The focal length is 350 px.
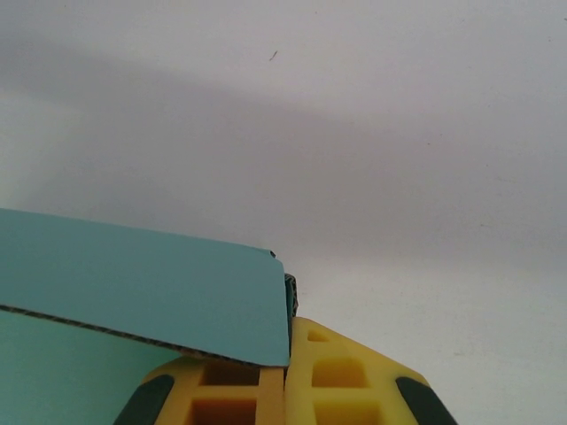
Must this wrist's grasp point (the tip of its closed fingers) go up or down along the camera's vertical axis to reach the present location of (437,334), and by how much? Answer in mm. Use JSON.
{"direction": "down", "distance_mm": 36}

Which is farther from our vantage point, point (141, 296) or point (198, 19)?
point (198, 19)

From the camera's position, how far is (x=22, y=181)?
0.19 m

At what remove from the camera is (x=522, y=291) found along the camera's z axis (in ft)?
0.69

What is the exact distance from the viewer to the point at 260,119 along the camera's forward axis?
0.682 feet

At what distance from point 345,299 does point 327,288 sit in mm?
12

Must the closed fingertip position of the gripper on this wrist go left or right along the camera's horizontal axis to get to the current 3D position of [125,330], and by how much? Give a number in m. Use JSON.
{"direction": "left", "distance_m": 0.033}

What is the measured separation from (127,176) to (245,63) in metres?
0.10

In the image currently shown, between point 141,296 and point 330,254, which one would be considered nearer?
point 141,296

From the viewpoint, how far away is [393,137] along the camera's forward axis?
21.5 centimetres

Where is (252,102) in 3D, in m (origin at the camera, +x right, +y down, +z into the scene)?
(-0.020, -0.066, 0.209)

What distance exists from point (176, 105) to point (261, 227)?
0.289ft

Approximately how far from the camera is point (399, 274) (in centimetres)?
20.4

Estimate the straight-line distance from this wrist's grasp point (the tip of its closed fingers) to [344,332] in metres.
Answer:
0.11

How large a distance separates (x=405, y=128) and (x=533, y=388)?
17.3 cm

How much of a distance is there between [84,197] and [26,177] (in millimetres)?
34

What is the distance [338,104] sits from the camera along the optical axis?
0.702 feet

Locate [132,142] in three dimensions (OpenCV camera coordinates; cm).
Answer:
(-8.8, -4.0, 19.9)

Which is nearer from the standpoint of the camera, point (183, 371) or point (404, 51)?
point (183, 371)

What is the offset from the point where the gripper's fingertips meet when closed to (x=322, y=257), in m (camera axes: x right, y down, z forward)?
(0.021, -0.009, 0.107)

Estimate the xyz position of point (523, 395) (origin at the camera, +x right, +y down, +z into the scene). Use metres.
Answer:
(0.140, 0.108, 0.202)

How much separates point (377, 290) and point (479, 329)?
0.07 m

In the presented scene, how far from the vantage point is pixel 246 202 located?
20.1cm

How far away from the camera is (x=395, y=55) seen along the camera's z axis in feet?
0.73

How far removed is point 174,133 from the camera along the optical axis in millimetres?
202
